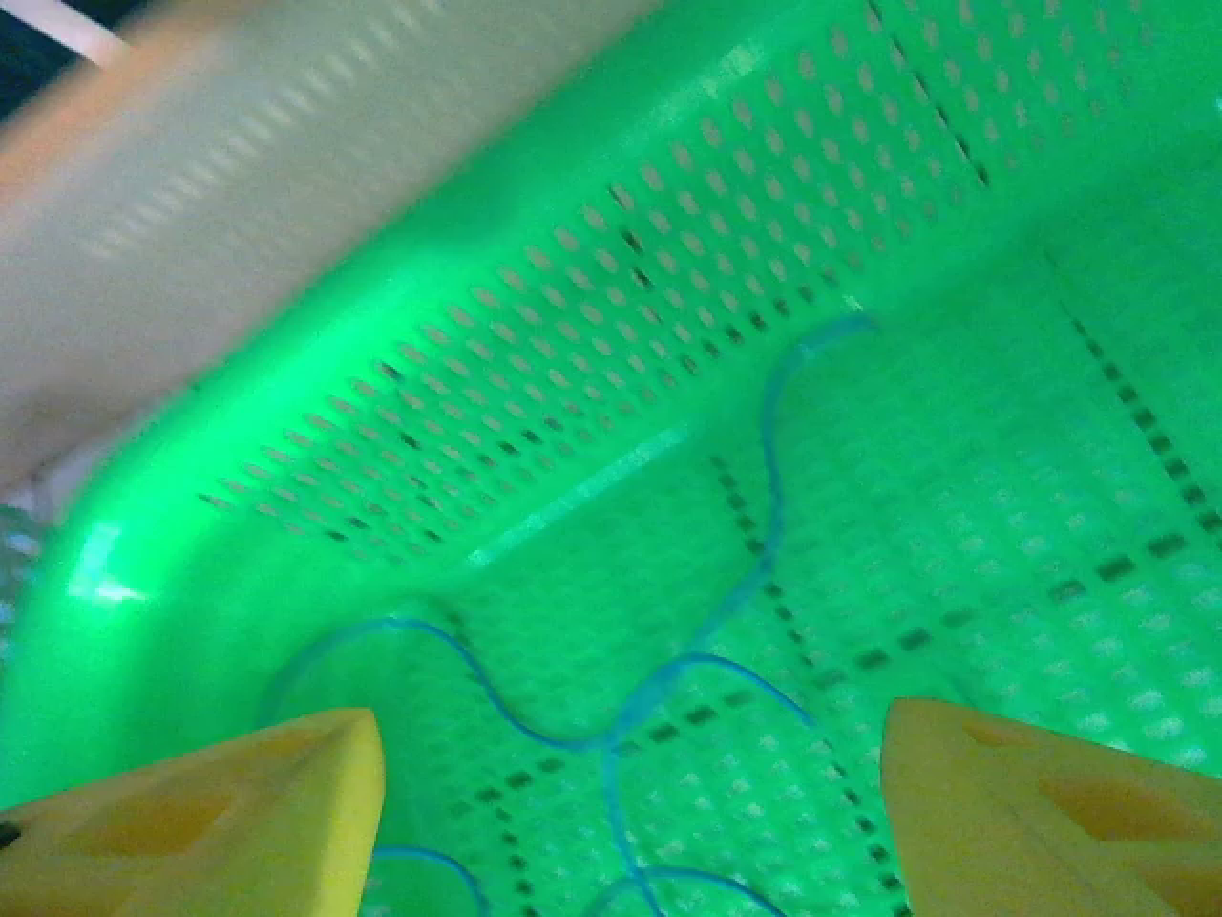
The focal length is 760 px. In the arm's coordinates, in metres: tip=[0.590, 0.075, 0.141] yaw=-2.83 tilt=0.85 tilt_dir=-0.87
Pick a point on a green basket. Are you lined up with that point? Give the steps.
Green basket: at (489, 438)
Where the gripper would land, going straight down: (800, 721)
Offset right in the picture ≈ -0.068 m
Offset up in the picture ≈ 0.075 m
Picture right, in the arm's axes = (cos(yaw), sin(yaw)) = (cos(-2.83), sin(-2.83)) = (-0.952, -0.307)
Picture up, in the arm's axes = (-sin(yaw), cos(yaw)) = (0.307, -0.952)
Move = offset right · picture right + offset up · picture up = -0.068 · (-0.952, -0.307) + 0.075 · (0.307, -0.952) = (0.088, -0.051) m
New position = tip + move = (0.590, 0.075) + (0.088, -0.051) = (0.678, 0.024) m
Length of the move = √(0.088² + (-0.051)²) = 0.102 m
Lined up (within 0.02 m)? 0.102 ≥ 0.02, so no
